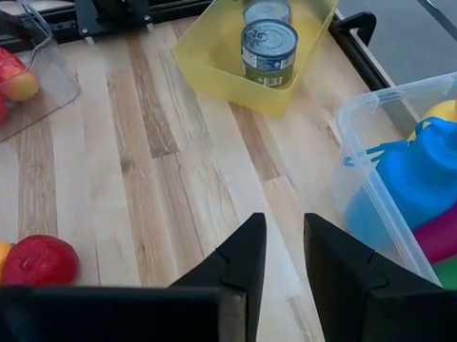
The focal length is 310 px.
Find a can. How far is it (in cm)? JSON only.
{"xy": [268, 36], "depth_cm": 46.9}
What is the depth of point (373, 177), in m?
0.264
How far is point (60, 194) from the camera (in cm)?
40.8
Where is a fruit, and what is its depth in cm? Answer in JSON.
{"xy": [42, 262], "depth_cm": 31.5}
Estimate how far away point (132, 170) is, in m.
0.427
